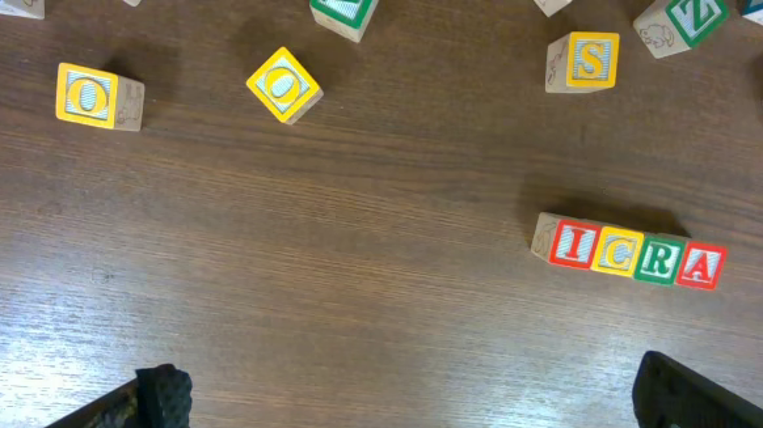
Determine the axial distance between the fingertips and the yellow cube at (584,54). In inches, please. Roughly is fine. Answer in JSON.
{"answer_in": 8}
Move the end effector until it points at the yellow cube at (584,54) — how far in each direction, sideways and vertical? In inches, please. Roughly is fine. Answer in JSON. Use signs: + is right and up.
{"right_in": 4, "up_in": 2}
